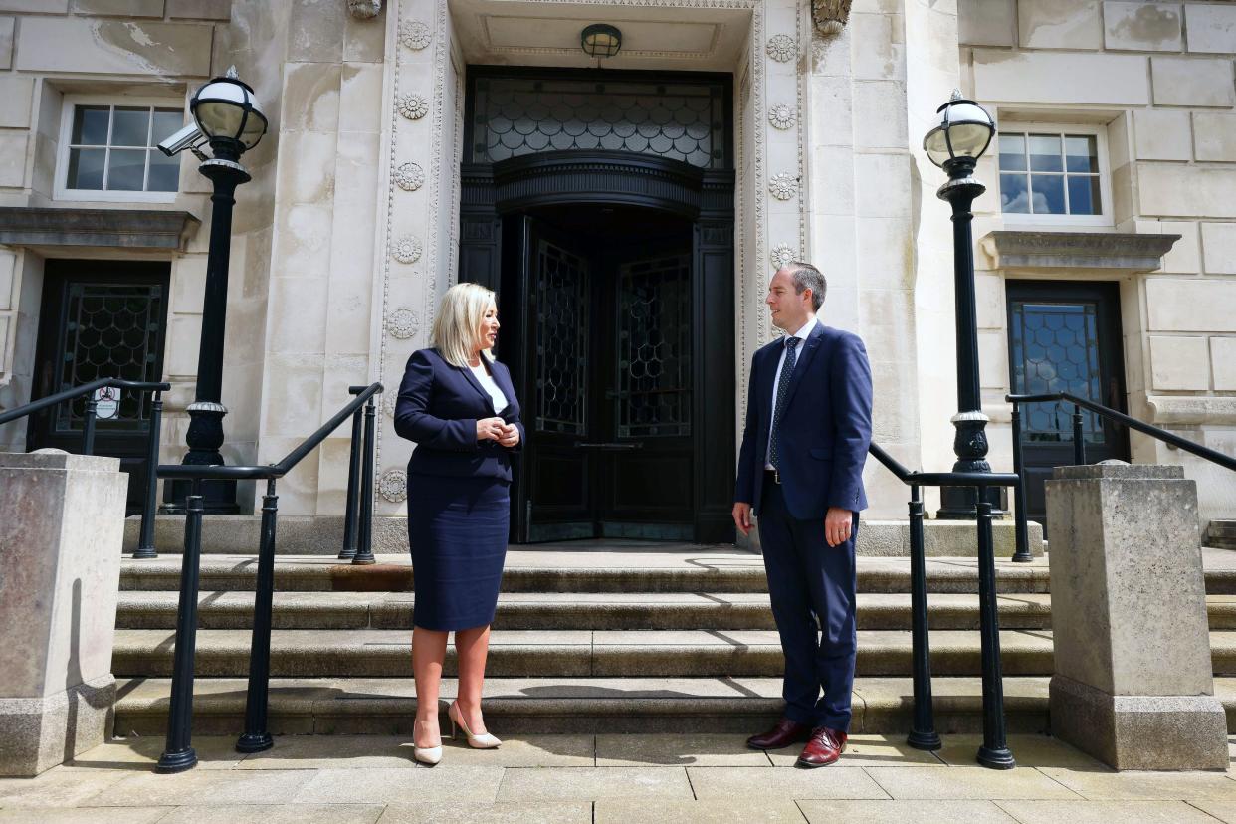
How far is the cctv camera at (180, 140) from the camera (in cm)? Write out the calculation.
Endpoints: (164, 154), (201, 131)
Real size: about 36.5 cm
Size in pixels = sqrt((201 - 164)^2 + (154 - 131)^2) = 44 px
Focal length: about 780 px
Distance = focal length * real size / size in pixels = 780 * 36.5 / 44 = 647.0 cm
